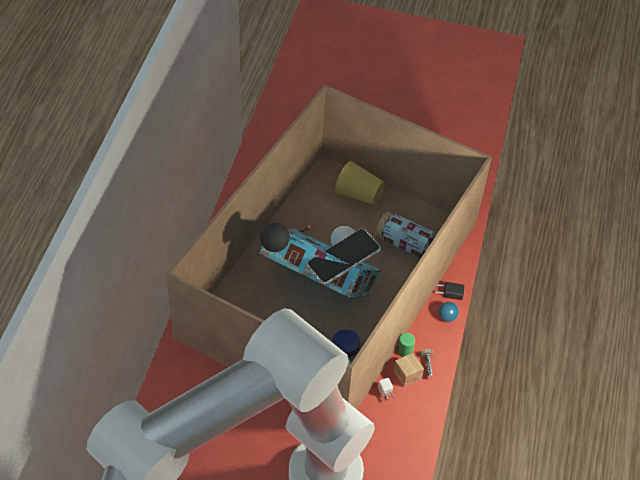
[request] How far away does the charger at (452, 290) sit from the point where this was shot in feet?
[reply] About 7.8 feet.
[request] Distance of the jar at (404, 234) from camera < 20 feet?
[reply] Yes.
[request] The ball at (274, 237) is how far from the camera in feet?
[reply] About 7.3 feet.
